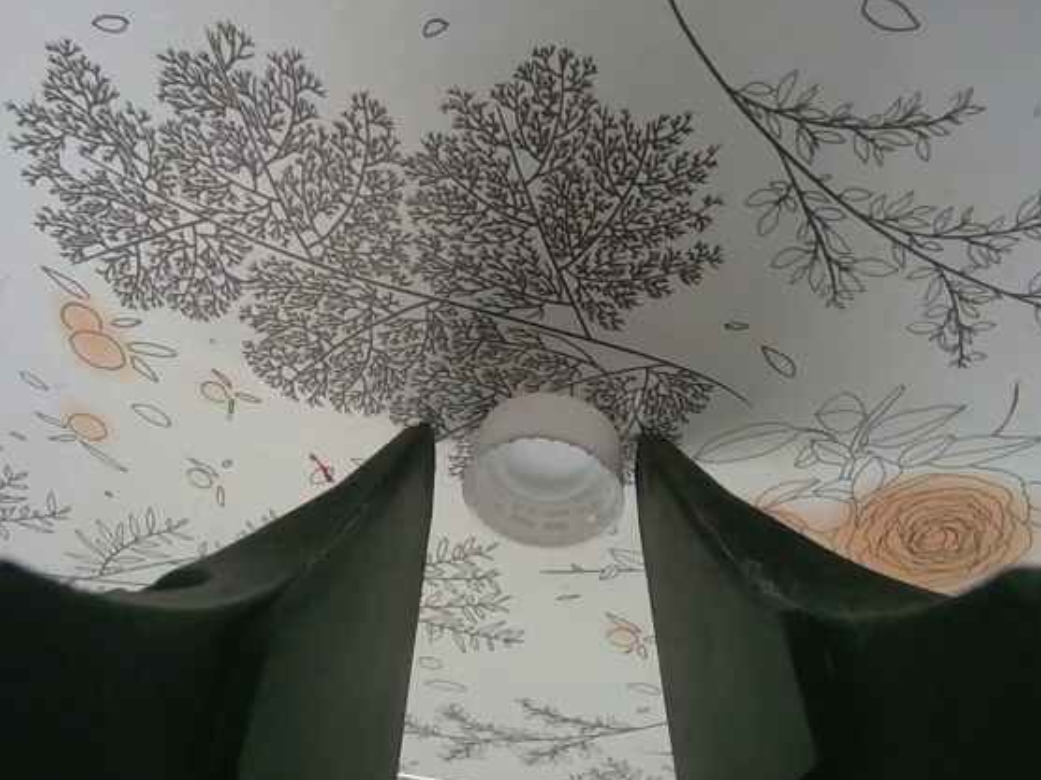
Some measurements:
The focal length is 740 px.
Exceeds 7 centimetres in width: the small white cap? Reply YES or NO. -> NO.
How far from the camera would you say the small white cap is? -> Approximately 14.6 centimetres.
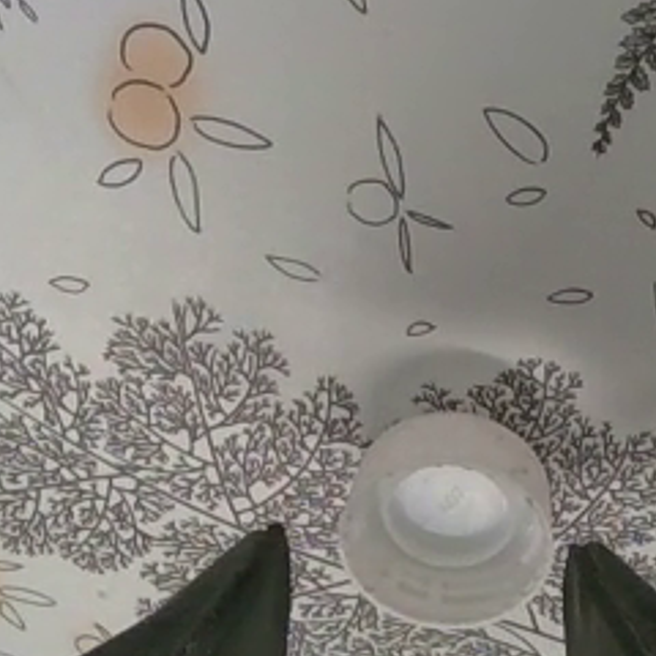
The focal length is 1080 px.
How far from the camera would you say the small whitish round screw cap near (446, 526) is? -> Approximately 16.5 centimetres.
